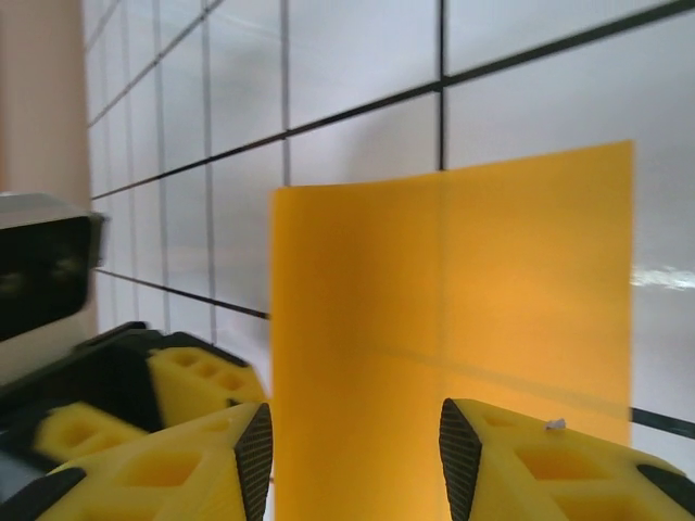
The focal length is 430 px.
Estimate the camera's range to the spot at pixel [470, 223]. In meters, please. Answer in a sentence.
The z-distance from the camera to the spot at pixel [470, 223] is 0.145m.

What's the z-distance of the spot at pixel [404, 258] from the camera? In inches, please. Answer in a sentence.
From the viewpoint of this photo, the spot at pixel [404, 258] is 6.6in away.

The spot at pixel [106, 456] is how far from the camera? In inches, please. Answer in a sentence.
Along the camera's viewing axis, the spot at pixel [106, 456] is 2.7in out.

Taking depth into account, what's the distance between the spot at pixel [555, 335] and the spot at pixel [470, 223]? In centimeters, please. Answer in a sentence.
The distance separating the spot at pixel [555, 335] and the spot at pixel [470, 223] is roughly 4.5cm.

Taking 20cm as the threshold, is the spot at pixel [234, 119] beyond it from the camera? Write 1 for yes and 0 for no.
1

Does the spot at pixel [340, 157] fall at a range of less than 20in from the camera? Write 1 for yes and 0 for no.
1

